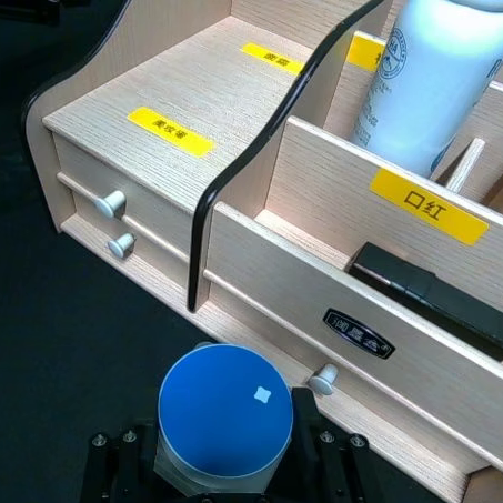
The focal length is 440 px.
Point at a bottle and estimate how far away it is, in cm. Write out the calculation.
Pixel: (448, 47)
Edges: (386, 45), (483, 93)
Span in the image = √((483 - 386)² + (93 - 45)²) = 108 px
Real span ≈ 4.2 cm
Depth = focal length × real span / span in the image = 440 × 4.2 / 108 = 17.1 cm
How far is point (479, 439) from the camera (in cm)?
17.5
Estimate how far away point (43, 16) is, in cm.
25.5
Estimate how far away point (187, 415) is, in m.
0.170
